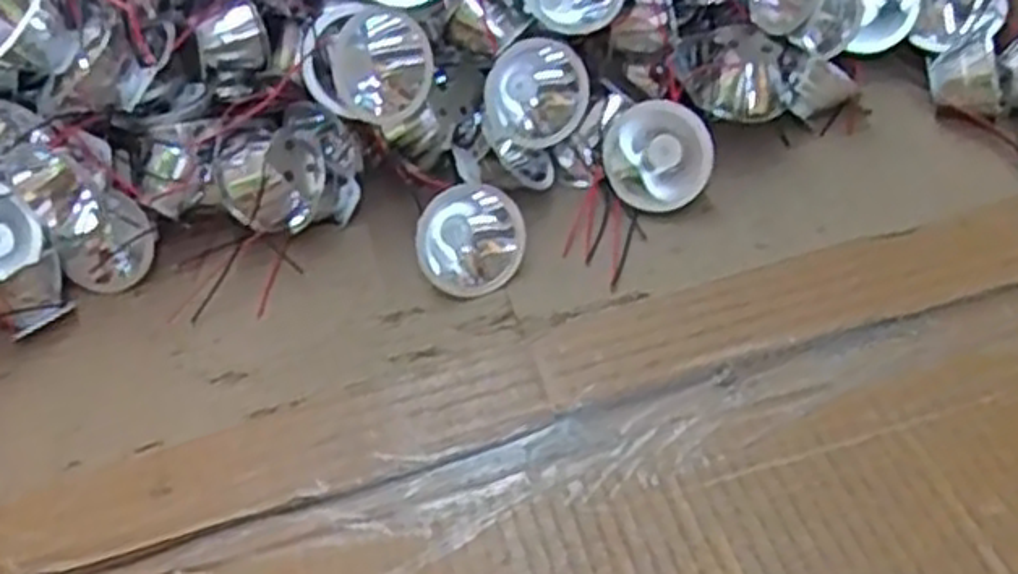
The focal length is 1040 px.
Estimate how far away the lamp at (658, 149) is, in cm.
44.4
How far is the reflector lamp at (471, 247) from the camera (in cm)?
42.5
